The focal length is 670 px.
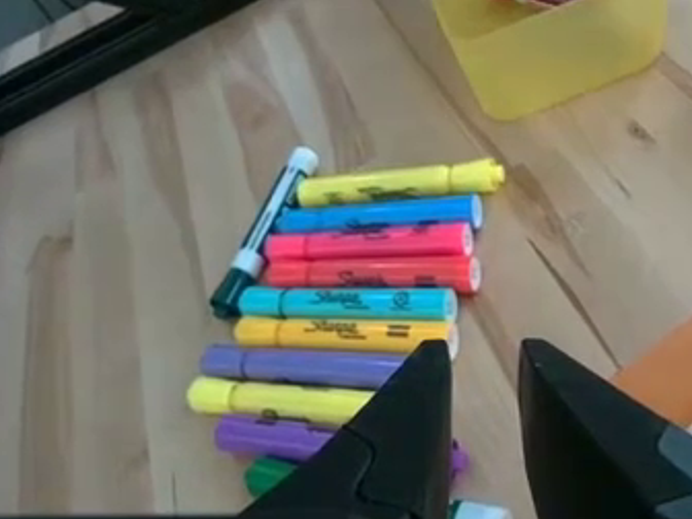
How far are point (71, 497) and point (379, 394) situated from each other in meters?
0.334

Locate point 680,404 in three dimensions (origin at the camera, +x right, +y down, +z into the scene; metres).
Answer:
(0.127, 0.055, 0.241)

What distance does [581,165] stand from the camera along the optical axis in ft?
1.158

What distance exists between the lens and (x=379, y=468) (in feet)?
0.213

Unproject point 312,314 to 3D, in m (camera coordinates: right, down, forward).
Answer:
(-0.016, 0.027, 0.341)

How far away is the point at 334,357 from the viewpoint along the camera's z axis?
320 millimetres

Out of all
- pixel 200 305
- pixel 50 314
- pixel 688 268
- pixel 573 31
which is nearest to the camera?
pixel 688 268

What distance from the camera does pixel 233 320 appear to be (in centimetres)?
39.1

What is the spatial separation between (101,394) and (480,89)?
0.276 metres

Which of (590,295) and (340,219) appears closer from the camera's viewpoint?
(590,295)

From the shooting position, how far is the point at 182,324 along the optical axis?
40.6 cm

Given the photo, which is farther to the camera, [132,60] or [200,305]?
[132,60]

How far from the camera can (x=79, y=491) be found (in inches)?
14.32

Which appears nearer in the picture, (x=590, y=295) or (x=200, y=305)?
(x=590, y=295)

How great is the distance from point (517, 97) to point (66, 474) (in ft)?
1.054

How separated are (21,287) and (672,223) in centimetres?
42.6

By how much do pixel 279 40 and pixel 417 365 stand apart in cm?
51.7

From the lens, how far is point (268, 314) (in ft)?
1.166

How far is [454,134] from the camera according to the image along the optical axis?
0.409 meters

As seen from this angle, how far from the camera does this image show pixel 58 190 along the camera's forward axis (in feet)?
1.823

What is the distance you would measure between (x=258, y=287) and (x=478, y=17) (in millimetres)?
252

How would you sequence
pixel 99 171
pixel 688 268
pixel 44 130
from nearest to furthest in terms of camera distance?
1. pixel 688 268
2. pixel 99 171
3. pixel 44 130

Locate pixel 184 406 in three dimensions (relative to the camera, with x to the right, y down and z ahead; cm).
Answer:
(-8.4, 7.8, 36.7)
